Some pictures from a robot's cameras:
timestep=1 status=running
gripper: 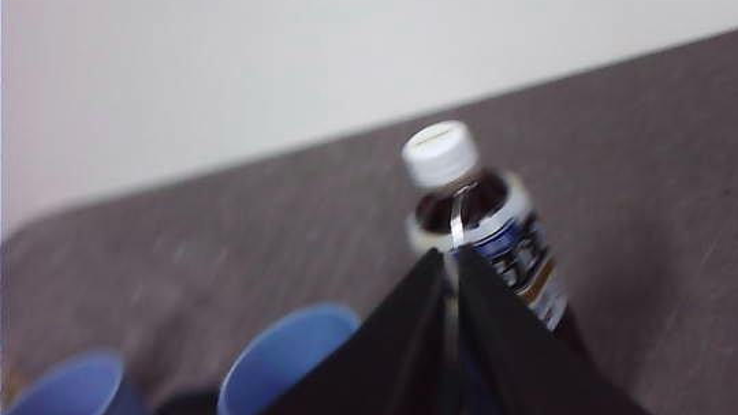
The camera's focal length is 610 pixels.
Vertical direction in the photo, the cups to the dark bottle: up.
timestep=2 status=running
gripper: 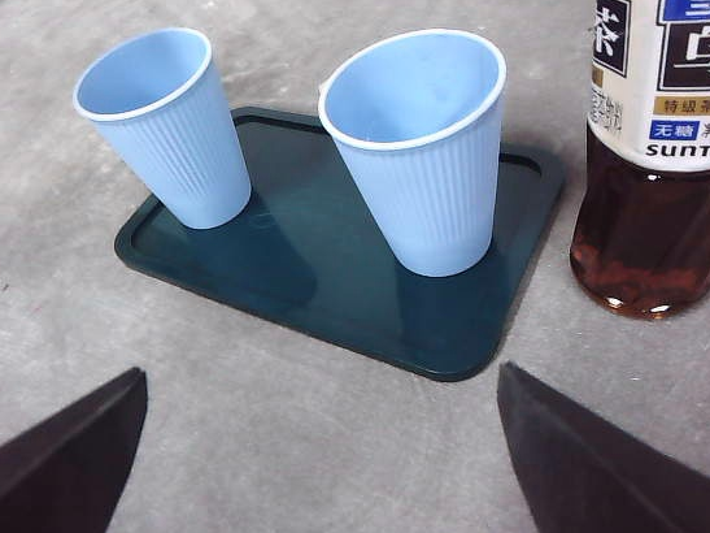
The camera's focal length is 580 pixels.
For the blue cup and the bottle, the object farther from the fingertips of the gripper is the blue cup.
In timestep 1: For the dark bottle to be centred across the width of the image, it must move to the left.
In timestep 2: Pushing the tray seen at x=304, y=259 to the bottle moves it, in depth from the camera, closer
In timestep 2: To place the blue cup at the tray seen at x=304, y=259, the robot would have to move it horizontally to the right in the image.
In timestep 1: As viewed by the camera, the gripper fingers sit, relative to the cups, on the right.
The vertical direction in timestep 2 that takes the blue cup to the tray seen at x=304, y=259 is down.
